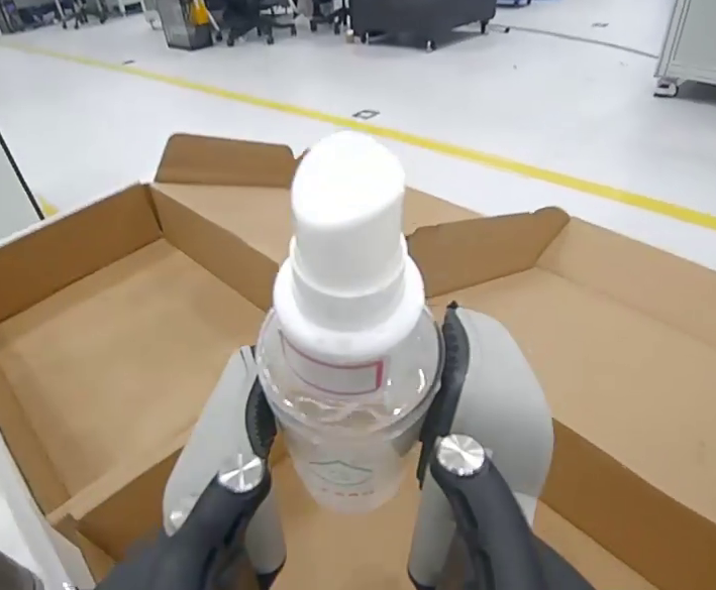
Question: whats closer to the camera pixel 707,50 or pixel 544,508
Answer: pixel 544,508

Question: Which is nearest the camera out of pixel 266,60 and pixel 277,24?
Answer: pixel 266,60

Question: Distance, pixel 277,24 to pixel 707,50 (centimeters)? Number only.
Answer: 337

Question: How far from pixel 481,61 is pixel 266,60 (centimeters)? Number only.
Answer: 157

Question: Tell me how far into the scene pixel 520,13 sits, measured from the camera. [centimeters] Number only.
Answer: 455

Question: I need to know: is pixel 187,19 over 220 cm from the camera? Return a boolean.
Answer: true

